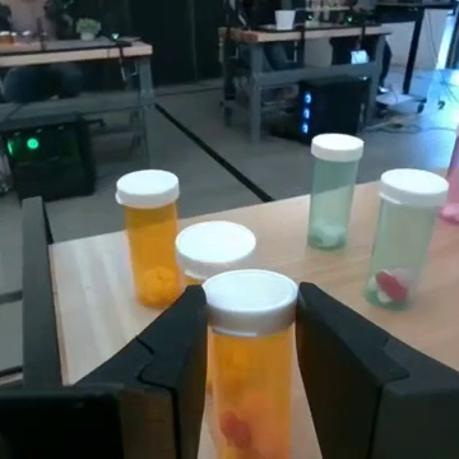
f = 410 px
Order the pale teal bottle @ <337, 148> and the small orange bottle @ <249, 293> by distance to the camera: which is closest? Use a full sentence. Answer: Of the pale teal bottle @ <337, 148> and the small orange bottle @ <249, 293>, the camera is closer to the small orange bottle.
Does the pale teal bottle @ <337, 148> measure less than 1 centimetre from side to side? Return a boolean. Answer: False
What would the pale teal bottle @ <337, 148> measure tip to tip? Roughly is fine. Use a full sentence. Answer: The longest measurement of the pale teal bottle @ <337, 148> is around 6 centimetres.
